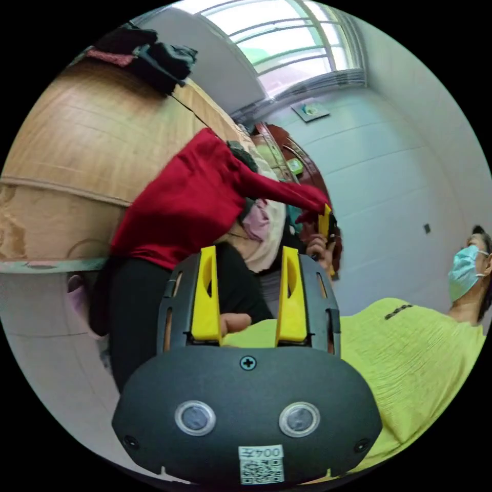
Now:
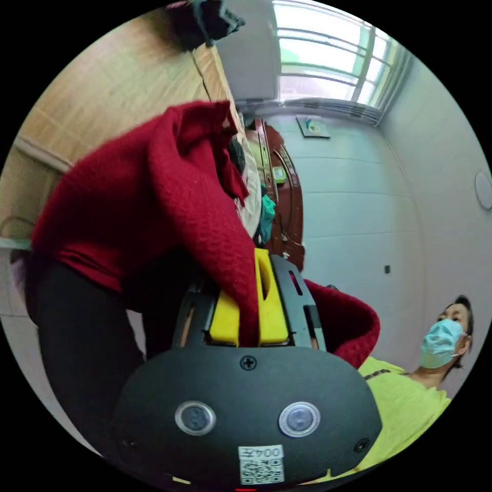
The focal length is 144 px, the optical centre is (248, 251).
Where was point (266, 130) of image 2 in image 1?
[269, 129]
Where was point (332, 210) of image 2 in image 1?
[356, 184]
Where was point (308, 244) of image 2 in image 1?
[342, 223]
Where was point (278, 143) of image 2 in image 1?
[284, 137]
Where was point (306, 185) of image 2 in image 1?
[324, 167]
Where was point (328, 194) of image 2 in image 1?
[348, 169]
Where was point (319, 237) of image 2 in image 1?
[351, 213]
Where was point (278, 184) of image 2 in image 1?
[297, 175]
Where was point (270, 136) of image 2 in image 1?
[275, 134]
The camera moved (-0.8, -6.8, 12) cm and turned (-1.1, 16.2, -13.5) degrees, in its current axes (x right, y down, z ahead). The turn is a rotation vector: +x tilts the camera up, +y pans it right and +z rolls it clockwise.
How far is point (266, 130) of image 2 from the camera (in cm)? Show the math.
Match in image 1: (269, 129)
Lens distortion: too large to triangulate
Depth: about 227.4 cm
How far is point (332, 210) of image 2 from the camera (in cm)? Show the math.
Match in image 1: (356, 184)
Lens distortion: too large to triangulate
Depth: about 214.6 cm
